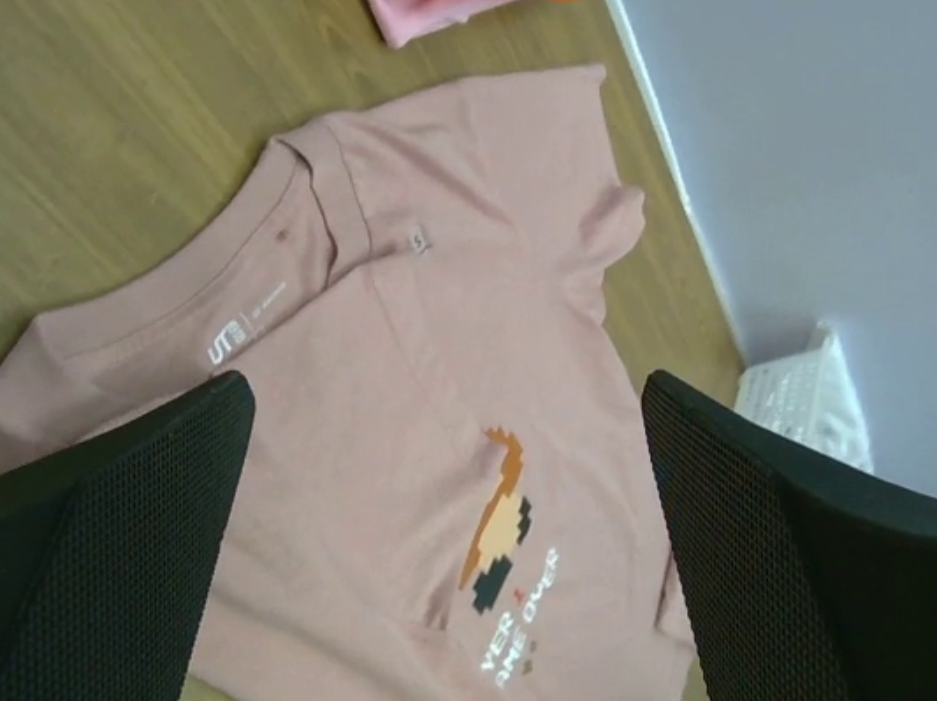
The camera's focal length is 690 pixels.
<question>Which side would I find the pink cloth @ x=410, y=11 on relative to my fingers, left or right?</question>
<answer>left</answer>
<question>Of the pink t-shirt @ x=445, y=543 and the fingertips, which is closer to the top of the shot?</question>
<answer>the fingertips</answer>
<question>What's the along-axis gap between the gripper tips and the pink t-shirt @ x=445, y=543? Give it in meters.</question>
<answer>approximately 0.070 m</answer>
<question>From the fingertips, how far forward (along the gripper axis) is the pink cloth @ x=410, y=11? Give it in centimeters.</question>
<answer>approximately 28.6 cm</answer>
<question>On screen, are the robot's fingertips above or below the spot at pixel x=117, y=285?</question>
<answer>below</answer>
